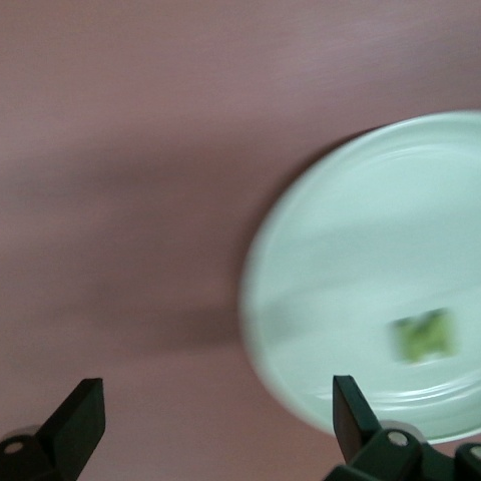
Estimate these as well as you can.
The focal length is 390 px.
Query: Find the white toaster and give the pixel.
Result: No white toaster in view.
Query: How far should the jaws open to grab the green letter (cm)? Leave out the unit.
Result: 3.6
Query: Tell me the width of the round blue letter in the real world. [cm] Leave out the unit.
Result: Not in this picture.
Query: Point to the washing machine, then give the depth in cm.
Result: No washing machine visible.
